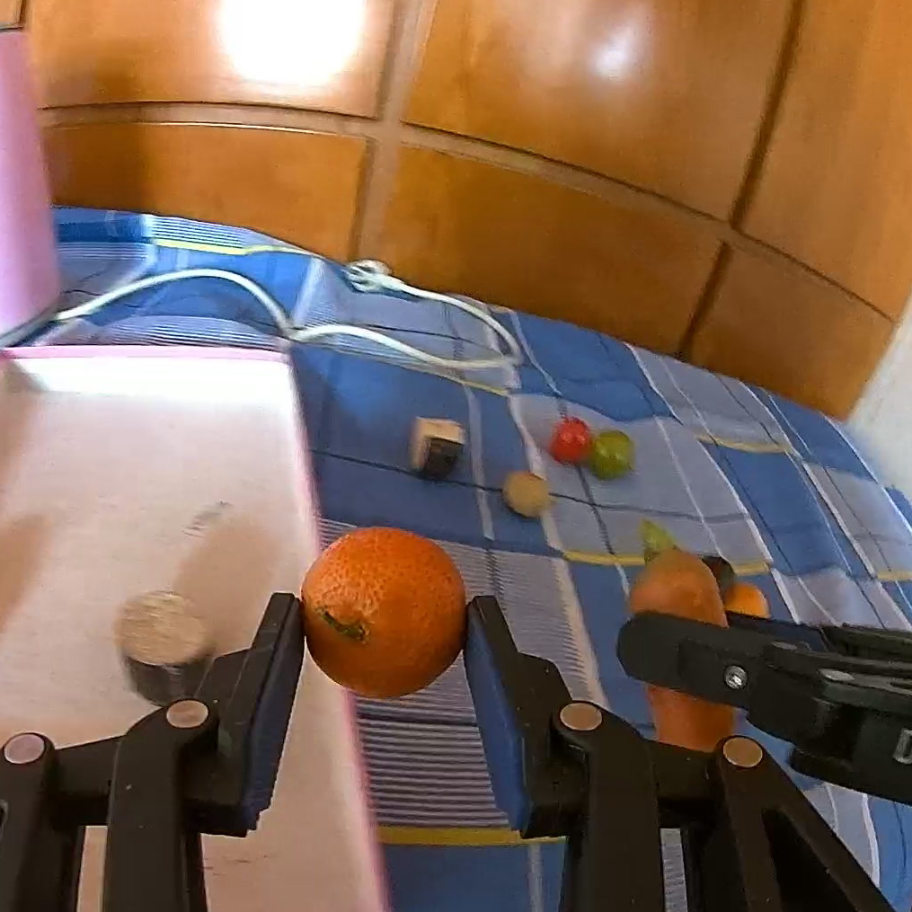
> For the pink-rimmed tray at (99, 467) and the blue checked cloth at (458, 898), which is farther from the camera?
The pink-rimmed tray is the farther one.
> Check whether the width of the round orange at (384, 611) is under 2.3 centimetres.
No
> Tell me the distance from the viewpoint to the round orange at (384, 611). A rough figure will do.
The depth is 11 centimetres.
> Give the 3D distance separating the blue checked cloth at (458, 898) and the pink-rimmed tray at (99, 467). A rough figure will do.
They're about 26 centimetres apart.
